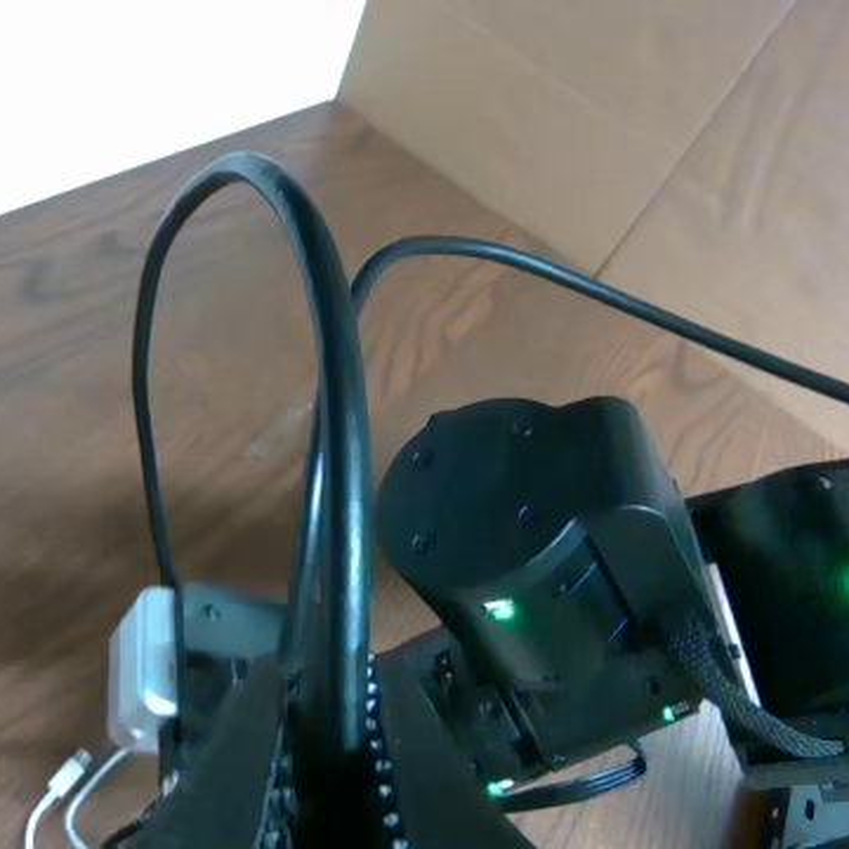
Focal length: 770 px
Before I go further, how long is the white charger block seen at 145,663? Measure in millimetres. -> about 44 millimetres
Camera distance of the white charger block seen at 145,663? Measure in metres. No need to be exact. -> about 0.21 metres
